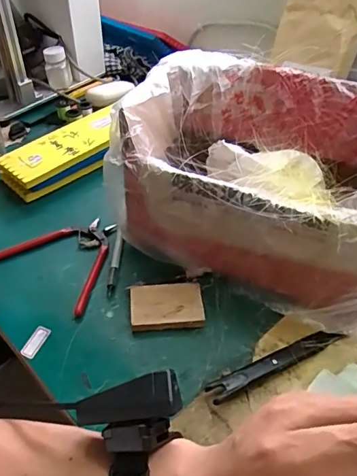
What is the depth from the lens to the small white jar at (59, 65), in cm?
81.4
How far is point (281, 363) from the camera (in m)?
0.40
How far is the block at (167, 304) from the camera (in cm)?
45.8
